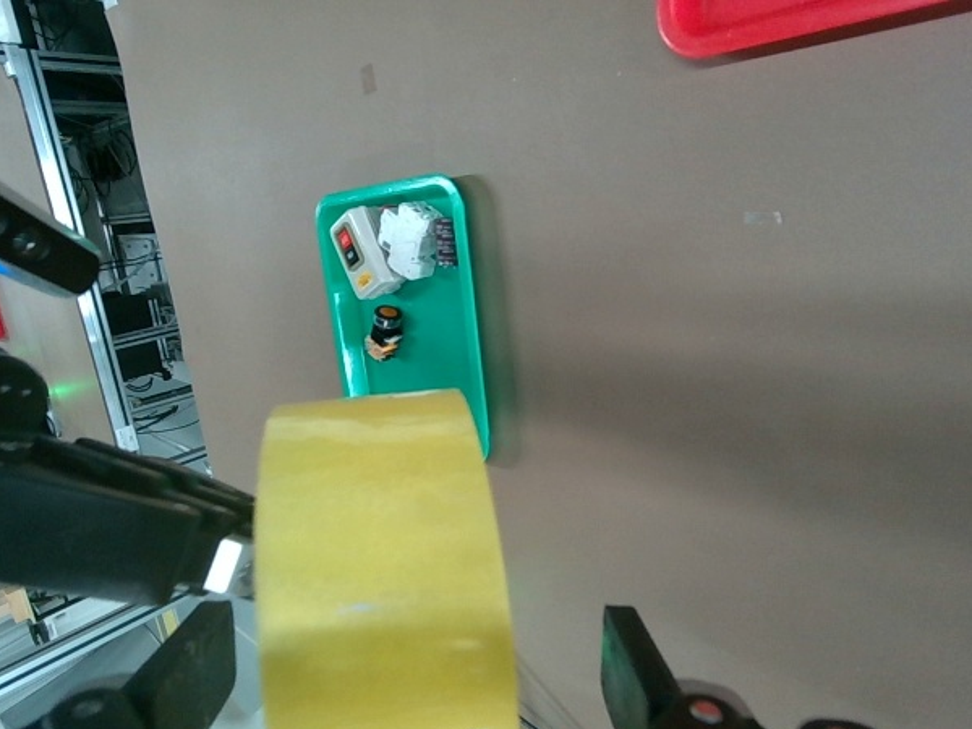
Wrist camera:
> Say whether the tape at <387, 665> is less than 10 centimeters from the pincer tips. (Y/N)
Y
